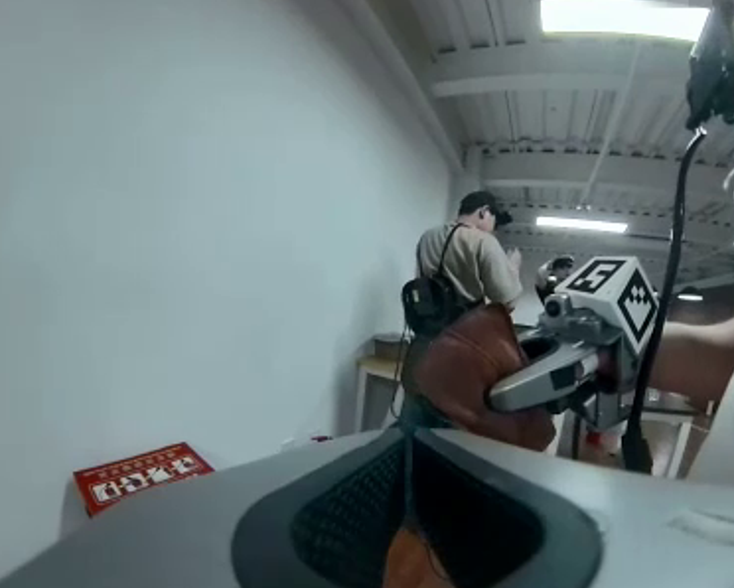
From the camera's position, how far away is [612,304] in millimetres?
197

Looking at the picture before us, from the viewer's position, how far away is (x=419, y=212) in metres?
1.927

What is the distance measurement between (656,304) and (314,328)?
1.093m

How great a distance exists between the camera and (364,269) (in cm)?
143.7

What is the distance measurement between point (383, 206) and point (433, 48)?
4.236 ft

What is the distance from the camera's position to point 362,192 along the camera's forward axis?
1.344 metres

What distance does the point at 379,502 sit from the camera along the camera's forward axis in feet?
0.295

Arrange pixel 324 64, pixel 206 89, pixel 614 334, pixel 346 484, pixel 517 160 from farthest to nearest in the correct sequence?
pixel 517 160, pixel 324 64, pixel 206 89, pixel 614 334, pixel 346 484

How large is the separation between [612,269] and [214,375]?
0.935 metres

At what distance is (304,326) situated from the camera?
44.58 inches

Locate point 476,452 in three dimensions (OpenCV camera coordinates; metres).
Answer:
(0.033, 0.051, 0.084)

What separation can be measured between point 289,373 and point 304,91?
1.017m

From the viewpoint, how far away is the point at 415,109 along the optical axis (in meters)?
1.706

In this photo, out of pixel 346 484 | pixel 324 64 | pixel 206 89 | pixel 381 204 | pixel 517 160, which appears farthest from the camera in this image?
pixel 517 160

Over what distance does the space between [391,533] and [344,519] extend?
3.7cm

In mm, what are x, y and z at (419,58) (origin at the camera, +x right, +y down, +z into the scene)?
(278, -1505, 1579)

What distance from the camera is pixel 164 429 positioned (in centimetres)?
69.1

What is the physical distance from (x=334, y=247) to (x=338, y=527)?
1190mm

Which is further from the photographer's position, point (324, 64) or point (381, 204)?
point (381, 204)

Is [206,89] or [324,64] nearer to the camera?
[206,89]

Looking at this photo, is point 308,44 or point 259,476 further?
point 308,44

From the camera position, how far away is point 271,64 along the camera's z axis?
0.817 metres

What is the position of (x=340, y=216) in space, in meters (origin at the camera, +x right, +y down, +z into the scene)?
(-0.115, -0.324, 1.231)
